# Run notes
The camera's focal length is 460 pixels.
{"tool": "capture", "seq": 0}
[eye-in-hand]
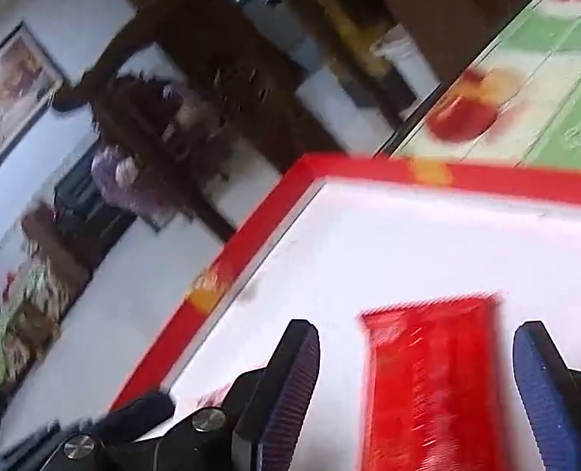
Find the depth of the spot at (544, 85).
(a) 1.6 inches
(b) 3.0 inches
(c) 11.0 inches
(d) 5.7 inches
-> (c)
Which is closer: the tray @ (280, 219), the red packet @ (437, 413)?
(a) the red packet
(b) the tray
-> (a)
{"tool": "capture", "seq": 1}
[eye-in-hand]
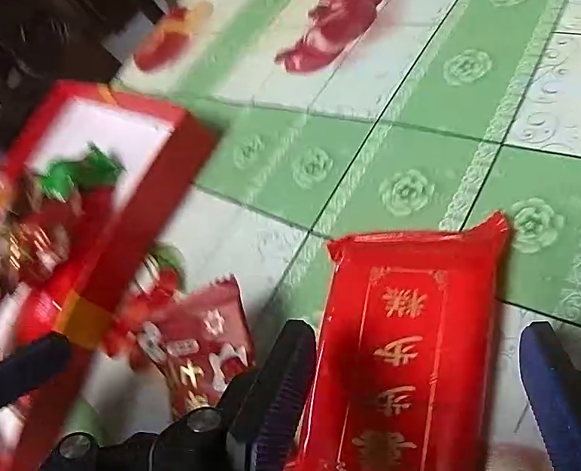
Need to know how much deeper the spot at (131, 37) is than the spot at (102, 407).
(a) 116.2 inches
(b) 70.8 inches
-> (a)
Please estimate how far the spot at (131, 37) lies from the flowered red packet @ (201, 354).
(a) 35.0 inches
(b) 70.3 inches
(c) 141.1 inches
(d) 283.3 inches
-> (c)
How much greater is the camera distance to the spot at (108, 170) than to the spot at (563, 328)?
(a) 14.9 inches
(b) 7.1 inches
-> (b)
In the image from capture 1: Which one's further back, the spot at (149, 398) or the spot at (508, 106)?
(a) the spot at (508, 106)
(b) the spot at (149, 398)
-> (b)
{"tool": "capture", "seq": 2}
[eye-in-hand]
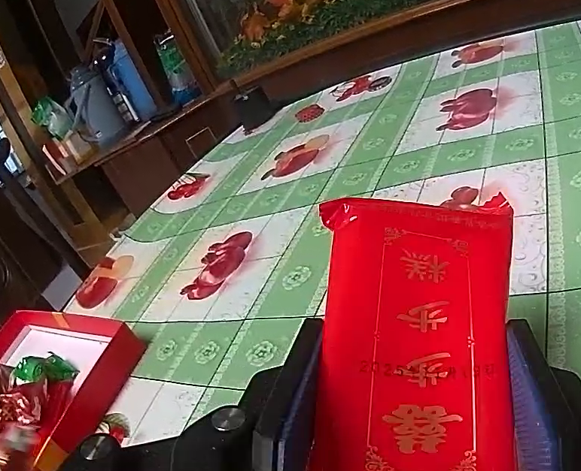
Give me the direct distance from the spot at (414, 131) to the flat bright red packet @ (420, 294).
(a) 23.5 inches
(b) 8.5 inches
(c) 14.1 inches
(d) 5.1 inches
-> (c)
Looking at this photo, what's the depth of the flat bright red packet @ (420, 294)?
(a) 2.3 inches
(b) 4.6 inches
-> (b)
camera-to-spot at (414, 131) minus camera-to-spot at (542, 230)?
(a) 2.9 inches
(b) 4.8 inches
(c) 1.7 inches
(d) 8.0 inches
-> (d)
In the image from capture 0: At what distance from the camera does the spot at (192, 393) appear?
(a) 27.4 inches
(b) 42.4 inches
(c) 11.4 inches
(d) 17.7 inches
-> (c)
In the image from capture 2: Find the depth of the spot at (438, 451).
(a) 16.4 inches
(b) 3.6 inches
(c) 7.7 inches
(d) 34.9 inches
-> (b)
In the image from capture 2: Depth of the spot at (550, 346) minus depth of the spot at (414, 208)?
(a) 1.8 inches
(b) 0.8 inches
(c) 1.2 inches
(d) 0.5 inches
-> (a)
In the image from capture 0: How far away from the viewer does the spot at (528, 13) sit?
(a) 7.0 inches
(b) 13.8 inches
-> (b)
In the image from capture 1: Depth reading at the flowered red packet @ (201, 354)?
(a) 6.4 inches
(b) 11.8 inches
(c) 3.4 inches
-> (a)
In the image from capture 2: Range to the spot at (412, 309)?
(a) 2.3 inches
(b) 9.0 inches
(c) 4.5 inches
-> (c)
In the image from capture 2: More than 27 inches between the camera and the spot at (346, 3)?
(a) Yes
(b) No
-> (a)
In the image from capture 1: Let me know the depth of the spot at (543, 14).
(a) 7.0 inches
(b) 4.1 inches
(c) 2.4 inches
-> (a)
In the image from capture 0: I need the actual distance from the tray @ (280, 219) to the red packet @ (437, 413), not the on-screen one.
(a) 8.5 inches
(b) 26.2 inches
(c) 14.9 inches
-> (a)
